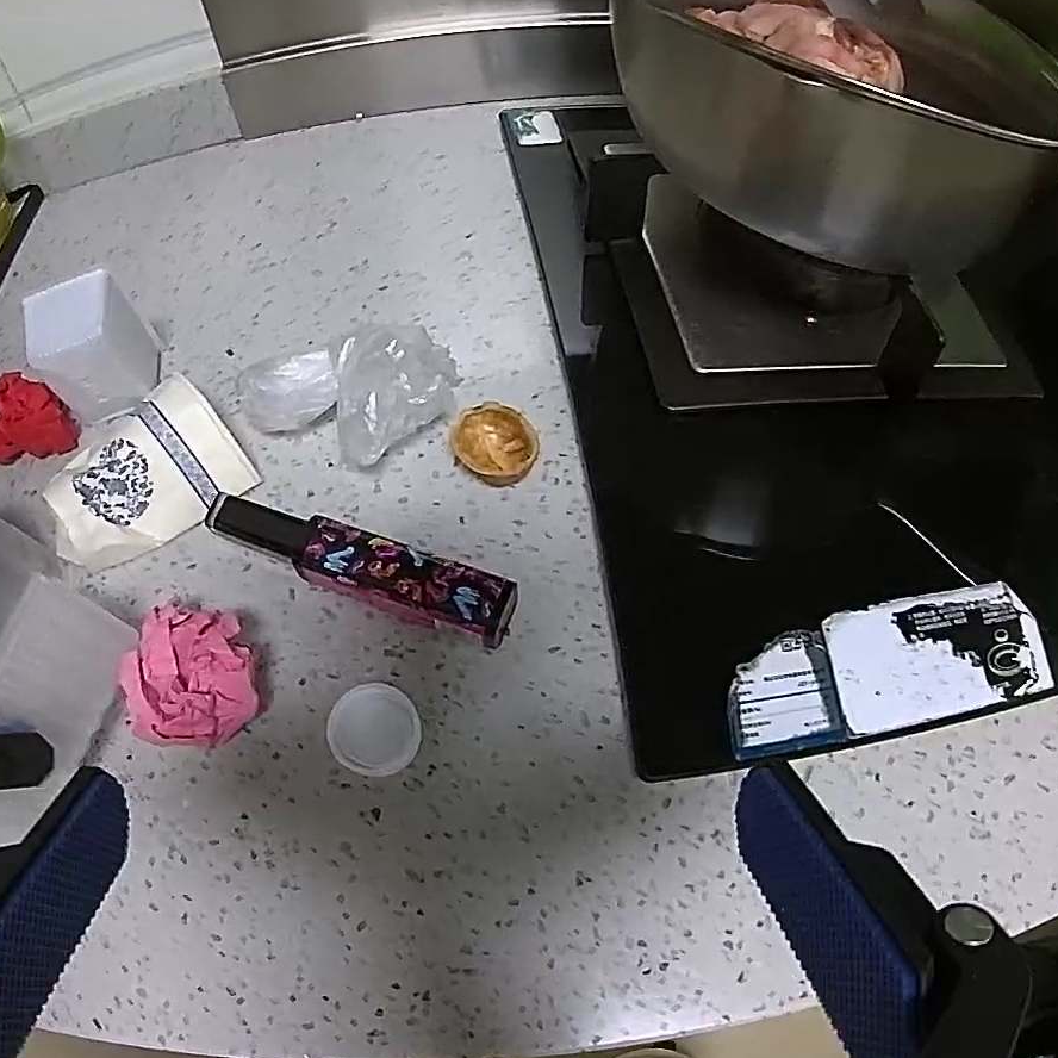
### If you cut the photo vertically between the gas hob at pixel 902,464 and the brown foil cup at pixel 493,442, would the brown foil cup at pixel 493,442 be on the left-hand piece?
yes

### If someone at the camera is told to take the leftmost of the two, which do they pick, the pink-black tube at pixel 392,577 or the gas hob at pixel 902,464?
the pink-black tube

